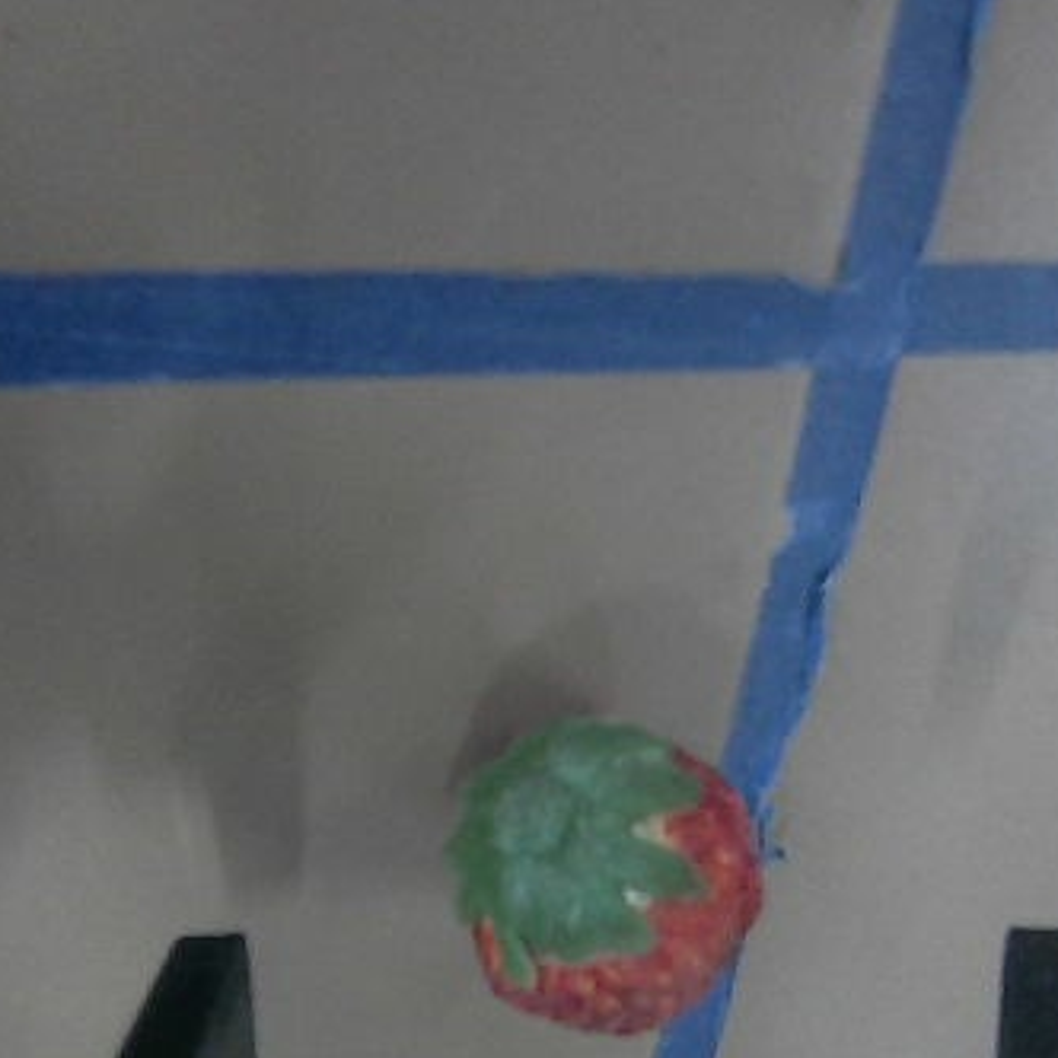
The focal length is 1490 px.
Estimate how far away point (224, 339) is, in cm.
12.9
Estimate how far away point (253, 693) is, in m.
0.15
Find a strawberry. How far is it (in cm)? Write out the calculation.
Location: (603, 849)
Edges: (459, 824), (746, 930)
Span in the image = √((746 - 459)² + (930 - 824)²) = 306 px
Actual span ≈ 3.0 cm
Depth = focal length · actual span / span in the image = 1490 · 3.0 / 306 = 14.6 cm
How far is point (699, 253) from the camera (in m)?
0.14
